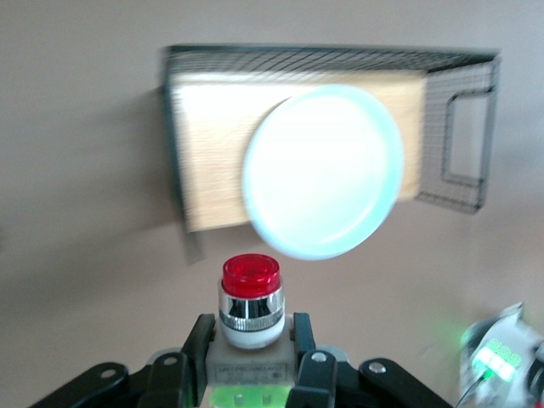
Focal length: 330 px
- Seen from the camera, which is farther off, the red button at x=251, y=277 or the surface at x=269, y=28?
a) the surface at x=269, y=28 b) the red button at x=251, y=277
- a
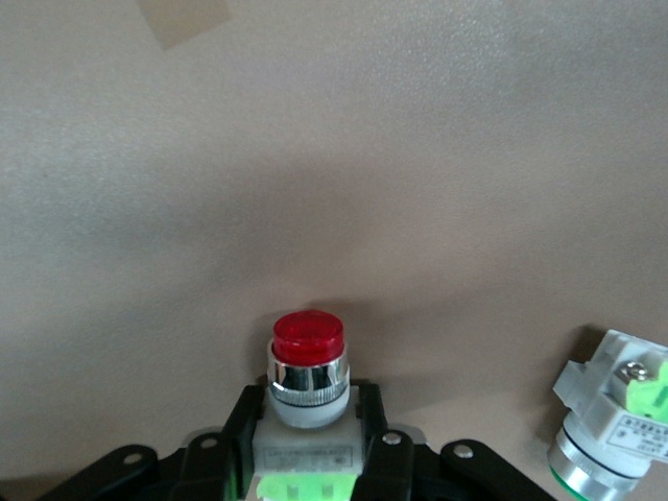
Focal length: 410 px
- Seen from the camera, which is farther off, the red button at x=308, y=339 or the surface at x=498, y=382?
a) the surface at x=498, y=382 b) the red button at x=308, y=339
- a
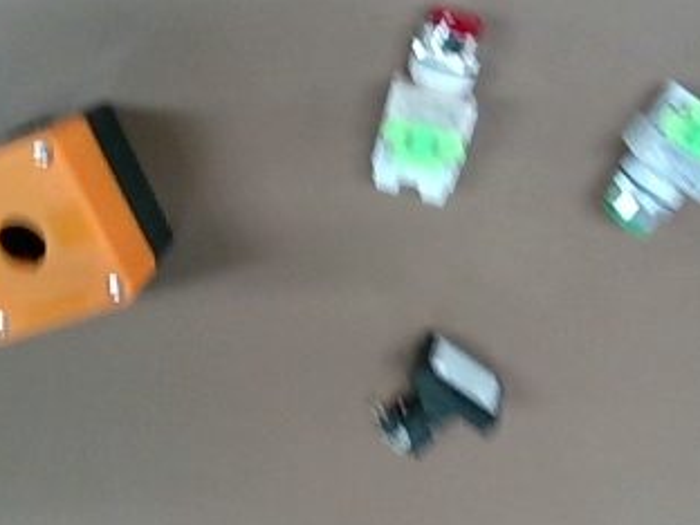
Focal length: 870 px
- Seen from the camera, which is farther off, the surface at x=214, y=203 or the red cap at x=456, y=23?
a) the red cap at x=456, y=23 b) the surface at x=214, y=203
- b
